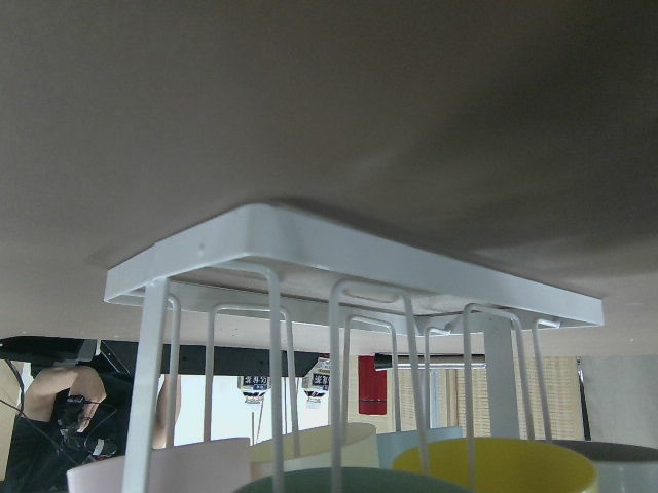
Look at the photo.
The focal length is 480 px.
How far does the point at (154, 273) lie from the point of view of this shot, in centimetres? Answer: 16.9 cm
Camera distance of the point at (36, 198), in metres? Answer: 0.130 m
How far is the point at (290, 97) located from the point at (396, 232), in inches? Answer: 3.2 in
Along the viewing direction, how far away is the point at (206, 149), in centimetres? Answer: 9.9 cm
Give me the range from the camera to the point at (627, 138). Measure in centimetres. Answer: 8.9 cm
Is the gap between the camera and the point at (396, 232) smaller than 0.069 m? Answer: No
